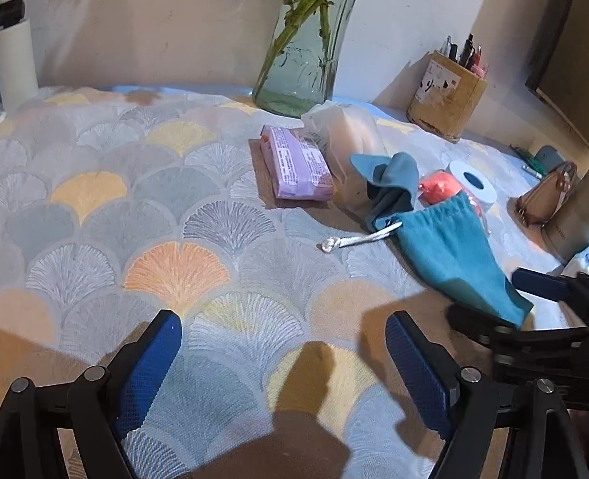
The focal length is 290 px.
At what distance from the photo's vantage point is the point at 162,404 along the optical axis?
100 mm

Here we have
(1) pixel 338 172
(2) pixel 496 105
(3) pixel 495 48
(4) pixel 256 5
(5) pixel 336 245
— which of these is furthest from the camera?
(2) pixel 496 105

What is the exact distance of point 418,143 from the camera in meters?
0.326

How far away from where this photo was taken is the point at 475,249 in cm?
20.8

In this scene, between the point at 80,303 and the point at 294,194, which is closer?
the point at 80,303

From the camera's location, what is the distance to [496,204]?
0.293m

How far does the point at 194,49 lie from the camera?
0.923 ft

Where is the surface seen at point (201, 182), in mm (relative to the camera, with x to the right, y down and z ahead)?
(-63, -39, 190)

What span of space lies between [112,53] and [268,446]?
39.7 centimetres

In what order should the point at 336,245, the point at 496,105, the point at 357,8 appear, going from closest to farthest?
1. the point at 336,245
2. the point at 357,8
3. the point at 496,105

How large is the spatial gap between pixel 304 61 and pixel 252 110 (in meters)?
0.082

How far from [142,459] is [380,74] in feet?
1.566

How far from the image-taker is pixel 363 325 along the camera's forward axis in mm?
152

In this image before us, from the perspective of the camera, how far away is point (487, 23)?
0.305 metres

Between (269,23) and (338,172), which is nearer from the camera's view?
(338,172)

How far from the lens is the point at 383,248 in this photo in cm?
19.5

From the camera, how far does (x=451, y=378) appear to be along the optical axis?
0.235 ft

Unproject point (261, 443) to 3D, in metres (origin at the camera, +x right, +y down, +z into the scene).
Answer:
(-0.013, 0.086, 0.101)

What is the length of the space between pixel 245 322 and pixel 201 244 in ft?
0.169

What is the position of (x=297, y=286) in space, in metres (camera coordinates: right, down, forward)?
(0.002, 0.025, 0.159)

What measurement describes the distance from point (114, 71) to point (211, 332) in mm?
335

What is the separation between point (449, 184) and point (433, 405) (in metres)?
0.217
